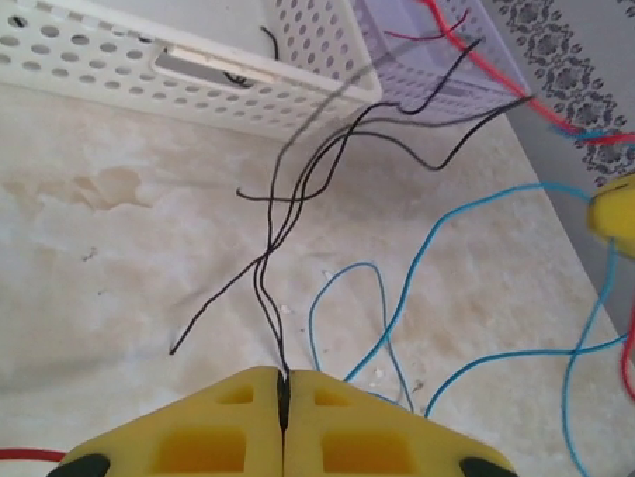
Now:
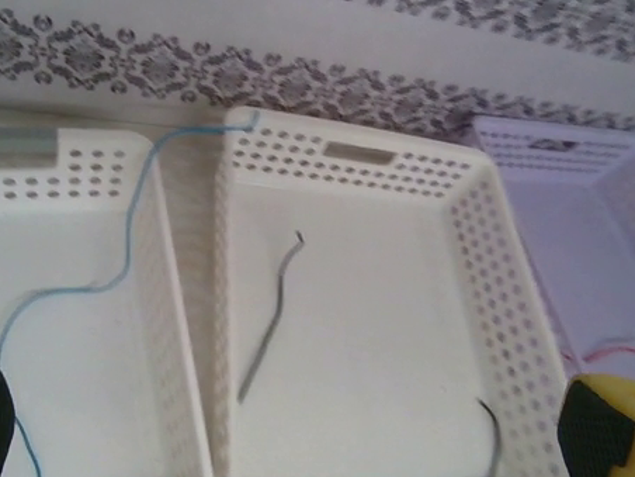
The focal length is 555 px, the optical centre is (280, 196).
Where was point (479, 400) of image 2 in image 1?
[262, 26]
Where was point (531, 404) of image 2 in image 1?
[308, 6]
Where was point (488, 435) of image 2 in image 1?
[268, 51]
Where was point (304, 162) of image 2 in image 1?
out of view
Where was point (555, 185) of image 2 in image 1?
out of view
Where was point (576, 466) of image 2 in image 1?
on the gripper
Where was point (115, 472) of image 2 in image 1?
out of view
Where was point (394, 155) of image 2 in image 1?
out of view
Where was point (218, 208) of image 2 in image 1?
out of view
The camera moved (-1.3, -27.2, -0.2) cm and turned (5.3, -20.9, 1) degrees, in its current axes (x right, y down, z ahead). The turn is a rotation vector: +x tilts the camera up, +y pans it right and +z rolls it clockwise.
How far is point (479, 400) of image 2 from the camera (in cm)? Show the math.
Same point in image 1: (262, 26)
Lens distortion: small
Corrected for the turn = (262, 26) rotated by (-5.3, 20.9, -1) degrees = (467, 72)
Disparity in y = 72 - 400 = -328 px
Pixels from centre = 72 - 196 = -124 px
Depth = (focal length * move down - pixels from centre * move ahead) / disparity = (555 * (-27.2) - (-124) * (-0.2)) / (-328) = (-15096 - 24.8) / (-328) = -15120.8 / (-328) = 46.1 cm
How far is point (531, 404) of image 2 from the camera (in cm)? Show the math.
Same point in image 1: (308, 6)
Lens distortion: small
Corrected for the turn = (308, 6) rotated by (-5.3, 20.9, -1) degrees = (517, 46)
Disparity in y = 46 - 404 = -358 px
Pixels from centre = 46 - 196 = -150 px
Depth = (focal length * move down - pixels from centre * move ahead) / disparity = (555 * (-27.2) - (-150) * (-0.2)) / (-358) = (-15096 - 30) / (-358) = -15126 / (-358) = 42.3 cm
